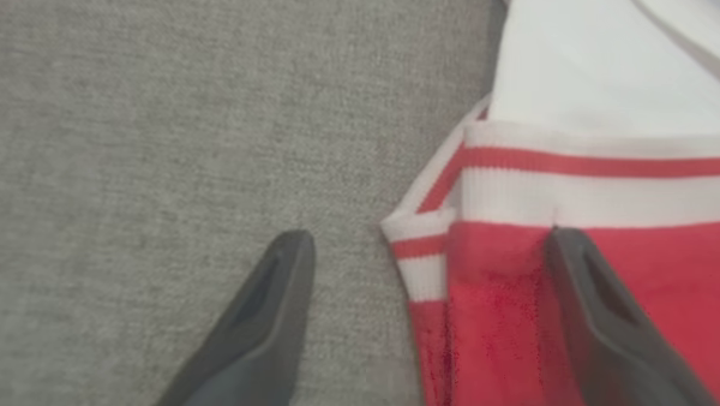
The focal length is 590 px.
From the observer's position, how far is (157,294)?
106 millimetres

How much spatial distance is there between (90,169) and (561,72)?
92 mm

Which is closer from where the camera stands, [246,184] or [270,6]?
[246,184]

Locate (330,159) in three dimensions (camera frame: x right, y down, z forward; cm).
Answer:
(-0.6, -0.9, 12.2)

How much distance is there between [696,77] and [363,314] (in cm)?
9.2

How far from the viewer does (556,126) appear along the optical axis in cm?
11.0

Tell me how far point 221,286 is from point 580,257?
0.062 metres

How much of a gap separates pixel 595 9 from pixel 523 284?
66mm

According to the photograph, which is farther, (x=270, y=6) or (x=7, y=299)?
(x=270, y=6)

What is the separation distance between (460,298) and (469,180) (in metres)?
0.021

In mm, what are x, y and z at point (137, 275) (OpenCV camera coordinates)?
(-38, 12, 107)

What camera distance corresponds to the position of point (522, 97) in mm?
111

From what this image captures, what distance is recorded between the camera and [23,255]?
0.349ft

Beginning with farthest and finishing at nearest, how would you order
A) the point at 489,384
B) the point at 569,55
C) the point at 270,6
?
the point at 270,6
the point at 569,55
the point at 489,384

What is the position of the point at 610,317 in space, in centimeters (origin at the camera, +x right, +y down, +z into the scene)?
(3.5, 1.6, 7.9)

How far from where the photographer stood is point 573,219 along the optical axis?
105mm

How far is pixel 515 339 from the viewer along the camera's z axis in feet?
0.334

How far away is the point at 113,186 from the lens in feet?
0.374

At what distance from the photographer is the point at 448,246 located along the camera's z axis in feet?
0.344

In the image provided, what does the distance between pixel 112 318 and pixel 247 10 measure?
0.241 feet

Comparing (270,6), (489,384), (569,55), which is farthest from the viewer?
(270,6)

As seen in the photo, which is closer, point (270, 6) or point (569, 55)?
point (569, 55)

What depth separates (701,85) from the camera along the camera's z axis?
0.125 m
